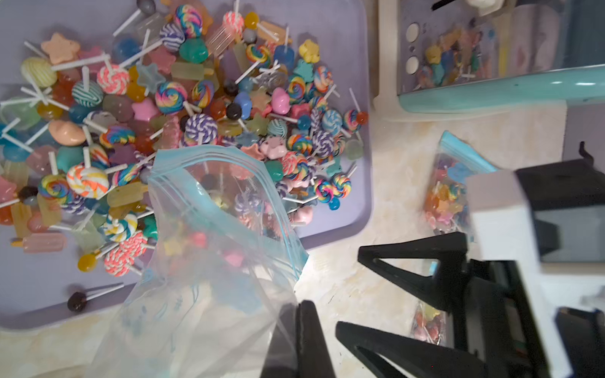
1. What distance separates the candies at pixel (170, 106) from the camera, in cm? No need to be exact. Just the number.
21
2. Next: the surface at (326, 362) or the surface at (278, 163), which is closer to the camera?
surface at (326, 362)
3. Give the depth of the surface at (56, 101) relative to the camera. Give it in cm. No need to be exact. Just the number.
19
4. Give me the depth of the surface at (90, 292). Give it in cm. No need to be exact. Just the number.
23
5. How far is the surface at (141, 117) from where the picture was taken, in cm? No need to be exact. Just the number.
21
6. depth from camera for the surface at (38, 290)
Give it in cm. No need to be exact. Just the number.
21
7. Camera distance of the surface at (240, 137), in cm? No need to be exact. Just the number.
23
